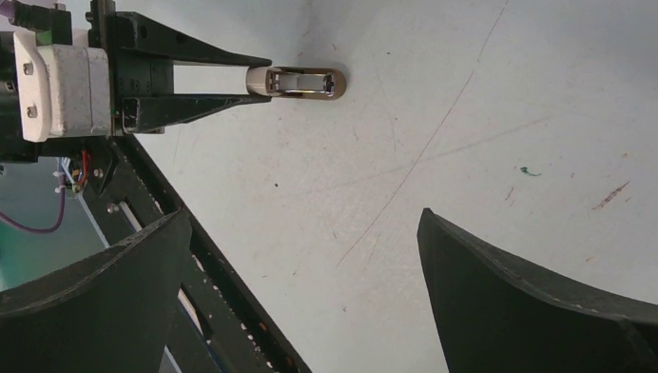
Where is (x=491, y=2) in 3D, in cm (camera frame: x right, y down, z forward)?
(11.2, -12.8, 28.6)

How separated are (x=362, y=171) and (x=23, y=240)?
725 mm

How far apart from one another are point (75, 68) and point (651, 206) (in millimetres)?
314

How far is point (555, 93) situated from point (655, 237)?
100 millimetres

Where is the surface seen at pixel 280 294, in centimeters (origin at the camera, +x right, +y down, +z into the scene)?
(-4.8, 10.4, 39.7)

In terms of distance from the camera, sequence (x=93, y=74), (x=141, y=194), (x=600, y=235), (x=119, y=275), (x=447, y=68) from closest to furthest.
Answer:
(x=119, y=275) → (x=93, y=74) → (x=600, y=235) → (x=447, y=68) → (x=141, y=194)

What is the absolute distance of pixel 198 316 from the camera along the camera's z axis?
0.460m

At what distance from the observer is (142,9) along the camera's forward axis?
519mm

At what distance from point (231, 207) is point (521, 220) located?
0.908 ft

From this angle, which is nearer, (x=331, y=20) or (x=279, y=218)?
(x=331, y=20)

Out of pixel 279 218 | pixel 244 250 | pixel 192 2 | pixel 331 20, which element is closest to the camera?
pixel 331 20

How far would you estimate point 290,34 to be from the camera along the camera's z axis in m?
0.384

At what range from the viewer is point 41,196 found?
687 mm

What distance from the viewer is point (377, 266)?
33.9 centimetres

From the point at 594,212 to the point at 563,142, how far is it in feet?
0.153

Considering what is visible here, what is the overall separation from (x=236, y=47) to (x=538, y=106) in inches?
11.61

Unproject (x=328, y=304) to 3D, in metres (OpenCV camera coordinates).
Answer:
(-0.001, 0.104, 0.366)

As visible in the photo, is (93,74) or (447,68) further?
(447,68)

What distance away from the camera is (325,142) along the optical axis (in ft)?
1.195

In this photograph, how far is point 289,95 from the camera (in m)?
0.350

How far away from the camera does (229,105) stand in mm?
298

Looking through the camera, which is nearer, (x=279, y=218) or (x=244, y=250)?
(x=279, y=218)

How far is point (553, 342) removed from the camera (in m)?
0.072
